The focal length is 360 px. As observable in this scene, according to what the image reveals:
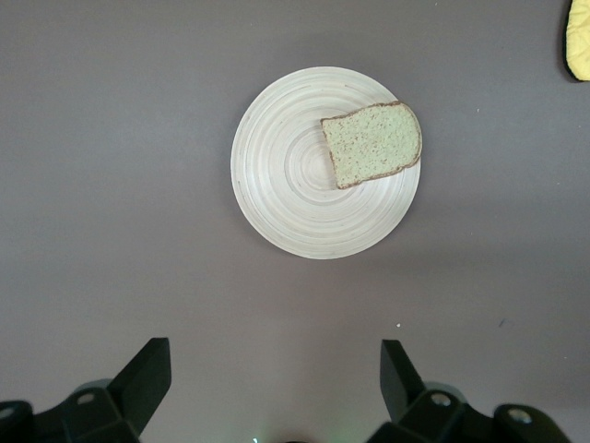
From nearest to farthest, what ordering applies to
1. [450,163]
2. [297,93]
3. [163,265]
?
1. [297,93]
2. [450,163]
3. [163,265]

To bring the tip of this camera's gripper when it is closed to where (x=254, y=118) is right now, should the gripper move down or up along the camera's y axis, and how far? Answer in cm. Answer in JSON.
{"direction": "up", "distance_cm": 23.1}

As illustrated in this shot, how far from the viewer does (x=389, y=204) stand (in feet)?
1.910

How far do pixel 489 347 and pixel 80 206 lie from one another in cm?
78.6

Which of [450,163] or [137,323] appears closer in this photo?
[450,163]

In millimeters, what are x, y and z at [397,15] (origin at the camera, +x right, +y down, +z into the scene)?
(160, -336, 566)

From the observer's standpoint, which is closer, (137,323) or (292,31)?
(292,31)

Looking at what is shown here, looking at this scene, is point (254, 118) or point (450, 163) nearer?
point (254, 118)

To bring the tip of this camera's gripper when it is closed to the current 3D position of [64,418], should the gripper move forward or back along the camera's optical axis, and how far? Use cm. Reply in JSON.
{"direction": "back", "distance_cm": 6.7}

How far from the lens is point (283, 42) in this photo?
580 millimetres

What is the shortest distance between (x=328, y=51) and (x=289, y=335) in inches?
19.69

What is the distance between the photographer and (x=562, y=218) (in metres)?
0.614

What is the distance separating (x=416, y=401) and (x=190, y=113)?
0.590 m

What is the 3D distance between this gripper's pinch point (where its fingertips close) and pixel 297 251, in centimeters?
44.1

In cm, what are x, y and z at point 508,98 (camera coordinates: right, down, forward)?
(34.6, -20.9, 58.2)

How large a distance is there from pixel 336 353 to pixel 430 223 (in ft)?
0.963

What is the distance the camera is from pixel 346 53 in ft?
1.906

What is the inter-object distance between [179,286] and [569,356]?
2.402ft

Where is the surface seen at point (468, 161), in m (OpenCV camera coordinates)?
(0.290, -0.108, 0.603)

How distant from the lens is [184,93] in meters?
0.595

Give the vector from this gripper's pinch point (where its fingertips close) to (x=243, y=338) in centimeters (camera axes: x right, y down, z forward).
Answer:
(-9.1, 14.8, 50.3)

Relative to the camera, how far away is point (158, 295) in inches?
25.85

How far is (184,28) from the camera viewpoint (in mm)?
576

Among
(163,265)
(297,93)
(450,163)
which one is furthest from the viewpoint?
(163,265)

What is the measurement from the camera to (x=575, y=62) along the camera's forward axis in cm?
55.4

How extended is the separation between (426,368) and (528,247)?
0.286 metres

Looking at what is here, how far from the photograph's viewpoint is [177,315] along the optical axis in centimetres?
66.2
